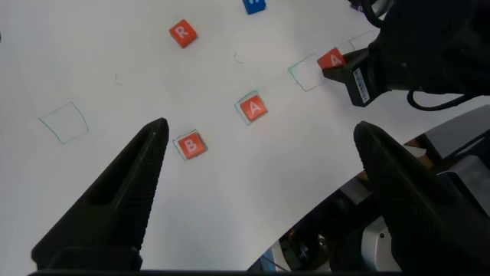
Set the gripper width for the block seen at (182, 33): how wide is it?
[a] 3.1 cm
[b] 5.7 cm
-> a
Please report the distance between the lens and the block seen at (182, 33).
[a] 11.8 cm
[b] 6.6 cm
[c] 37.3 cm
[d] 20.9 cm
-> c
